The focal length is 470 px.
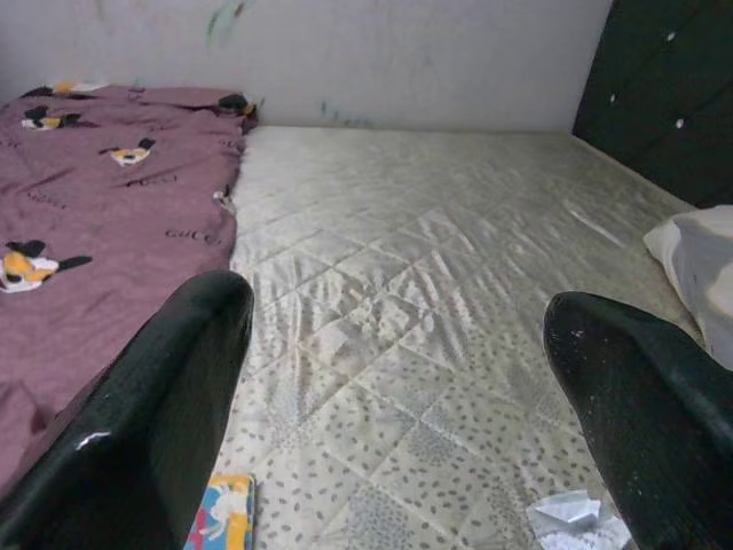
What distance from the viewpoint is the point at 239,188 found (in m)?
0.97

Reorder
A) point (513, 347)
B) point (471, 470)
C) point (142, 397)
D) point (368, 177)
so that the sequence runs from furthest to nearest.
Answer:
point (368, 177) → point (513, 347) → point (471, 470) → point (142, 397)

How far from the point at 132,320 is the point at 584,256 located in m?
0.76

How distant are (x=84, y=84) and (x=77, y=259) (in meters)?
0.77

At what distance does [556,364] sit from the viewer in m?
0.10

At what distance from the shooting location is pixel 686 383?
6.3 cm

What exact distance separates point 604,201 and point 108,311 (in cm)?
104.1

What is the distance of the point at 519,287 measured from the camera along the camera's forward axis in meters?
0.76

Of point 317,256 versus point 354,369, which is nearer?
point 354,369

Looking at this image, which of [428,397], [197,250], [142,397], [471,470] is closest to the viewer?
[142,397]

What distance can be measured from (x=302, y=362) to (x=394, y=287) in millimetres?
214

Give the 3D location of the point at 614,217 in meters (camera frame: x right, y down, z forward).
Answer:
(0.544, -0.132, 1.024)

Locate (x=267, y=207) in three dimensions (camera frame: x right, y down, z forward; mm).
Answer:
(-197, -134, 911)

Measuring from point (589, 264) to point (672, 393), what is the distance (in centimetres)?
86.1

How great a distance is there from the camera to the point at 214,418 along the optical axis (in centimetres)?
8.3

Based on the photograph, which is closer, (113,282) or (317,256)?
(113,282)

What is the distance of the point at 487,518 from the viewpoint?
0.43m

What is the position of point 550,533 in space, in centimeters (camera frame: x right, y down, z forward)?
(16.6, 23.3, 42.2)

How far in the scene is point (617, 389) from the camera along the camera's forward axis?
0.249ft

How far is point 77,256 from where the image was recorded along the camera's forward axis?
69.6 centimetres

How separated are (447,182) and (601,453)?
105.2cm

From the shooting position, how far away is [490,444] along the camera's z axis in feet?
1.65

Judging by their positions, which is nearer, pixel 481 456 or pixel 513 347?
pixel 481 456
